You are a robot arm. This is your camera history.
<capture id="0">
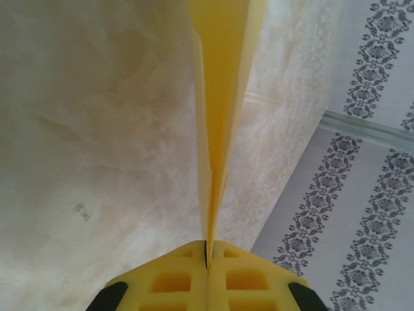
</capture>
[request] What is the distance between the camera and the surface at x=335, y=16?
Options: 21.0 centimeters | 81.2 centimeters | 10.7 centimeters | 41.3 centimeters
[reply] 41.3 centimeters
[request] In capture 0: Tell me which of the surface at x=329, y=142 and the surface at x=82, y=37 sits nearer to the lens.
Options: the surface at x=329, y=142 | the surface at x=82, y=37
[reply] the surface at x=82, y=37
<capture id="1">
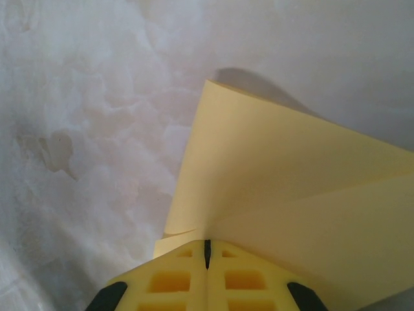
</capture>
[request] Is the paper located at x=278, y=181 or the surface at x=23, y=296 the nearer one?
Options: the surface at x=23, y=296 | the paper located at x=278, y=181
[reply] the paper located at x=278, y=181
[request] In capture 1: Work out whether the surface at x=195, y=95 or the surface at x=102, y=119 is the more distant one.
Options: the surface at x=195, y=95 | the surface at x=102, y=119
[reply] the surface at x=102, y=119
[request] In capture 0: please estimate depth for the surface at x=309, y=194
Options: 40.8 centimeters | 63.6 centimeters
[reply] 63.6 centimeters
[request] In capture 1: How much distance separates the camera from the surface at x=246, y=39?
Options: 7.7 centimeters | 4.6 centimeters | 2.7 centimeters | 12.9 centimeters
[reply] 7.7 centimeters
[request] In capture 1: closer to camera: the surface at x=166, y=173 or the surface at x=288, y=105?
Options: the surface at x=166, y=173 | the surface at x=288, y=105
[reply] the surface at x=288, y=105
